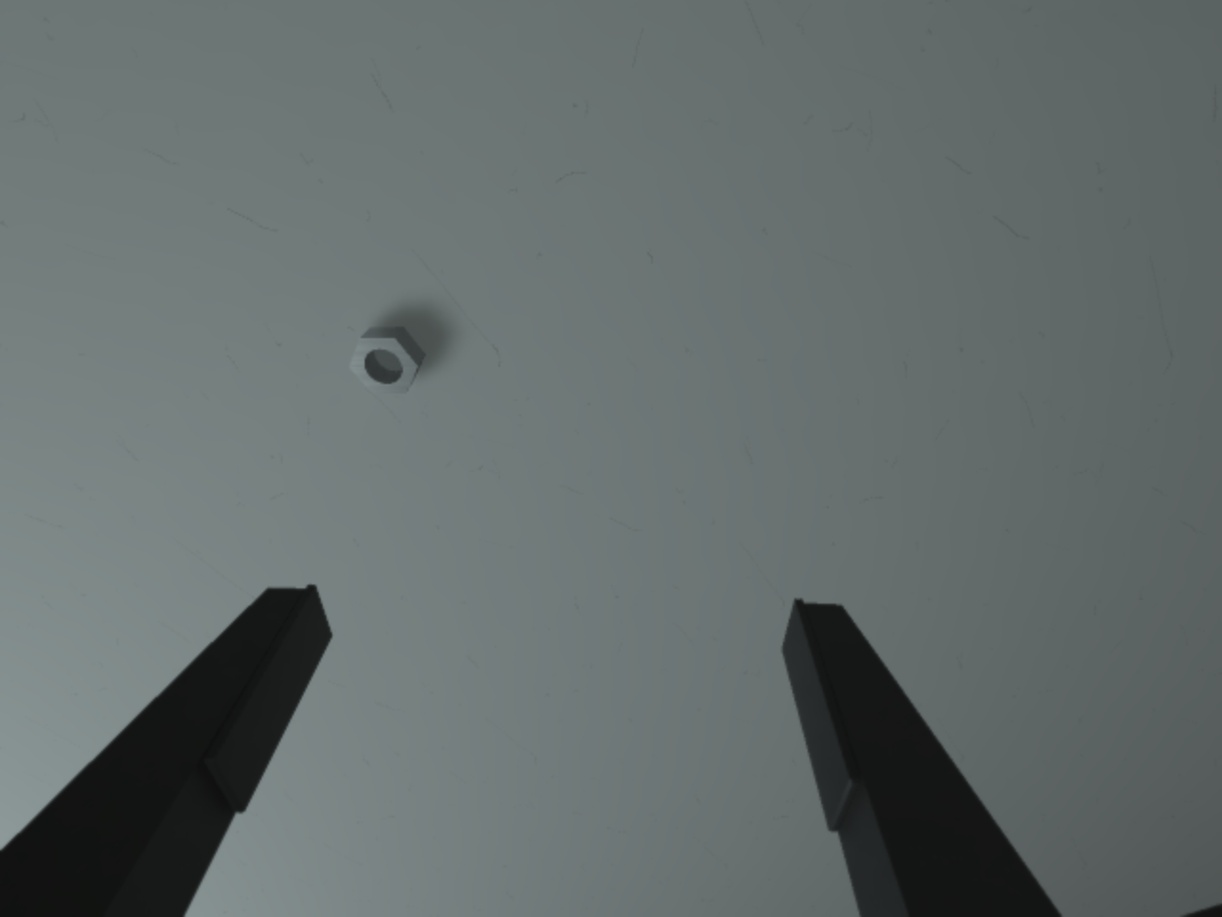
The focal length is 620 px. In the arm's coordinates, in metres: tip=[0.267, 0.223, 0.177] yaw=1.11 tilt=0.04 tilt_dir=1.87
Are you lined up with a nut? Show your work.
Nut: pixel (377, 371)
Where the gripper would land: (584, 304)
Offset right in the image ~ -0.092 m
Offset up in the image ~ -0.030 m
Image right, in the arm's axes = (cos(yaw), sin(yaw)) = (cos(1.11), sin(1.11)) = (0.445, 0.896)
Image up, in the arm's axes = (-sin(yaw), cos(yaw)) = (-0.896, 0.445)
Move = offset right * image right + offset up * image up = -0.092 * (0.445, 0.896) + (-0.030) * (-0.896, 0.445) = (-0.014, -0.096) m
Target = tip + move = (0.267, 0.223) + (-0.014, -0.096) = (0.253, 0.127) m
Length of the move = sqrt((-0.014)**2 + (-0.096)**2) = 0.097 m
Lined up (within 0.02 m)? 0.097 >= 0.02, so no
